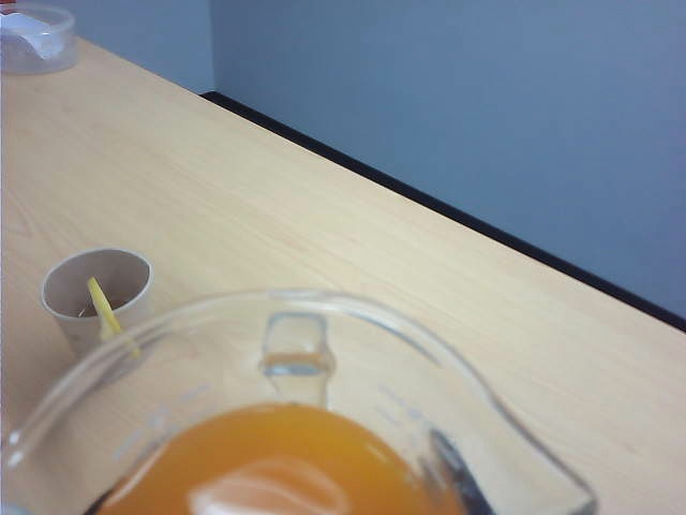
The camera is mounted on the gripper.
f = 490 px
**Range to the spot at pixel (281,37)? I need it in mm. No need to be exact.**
Somewhere near 2079 millimetres.

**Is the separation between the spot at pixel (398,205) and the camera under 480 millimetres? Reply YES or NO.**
NO

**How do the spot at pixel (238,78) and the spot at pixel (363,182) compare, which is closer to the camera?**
Going with the spot at pixel (363,182).

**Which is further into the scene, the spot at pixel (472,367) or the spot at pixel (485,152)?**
It's the spot at pixel (485,152).

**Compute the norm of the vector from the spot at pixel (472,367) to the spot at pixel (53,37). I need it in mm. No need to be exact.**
Around 865 millimetres.

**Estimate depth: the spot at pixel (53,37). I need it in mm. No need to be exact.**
That's 830 millimetres.

